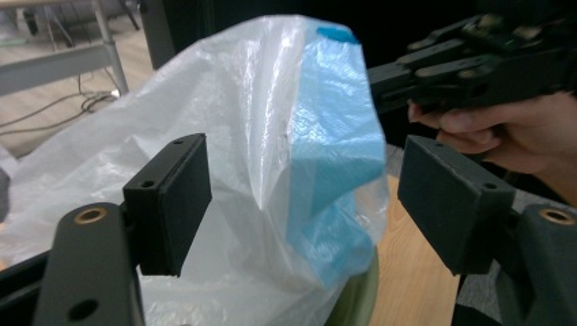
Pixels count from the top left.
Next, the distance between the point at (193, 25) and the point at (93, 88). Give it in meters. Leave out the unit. 0.98
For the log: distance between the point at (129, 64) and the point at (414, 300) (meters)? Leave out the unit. 2.77
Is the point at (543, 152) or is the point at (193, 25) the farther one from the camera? point at (193, 25)
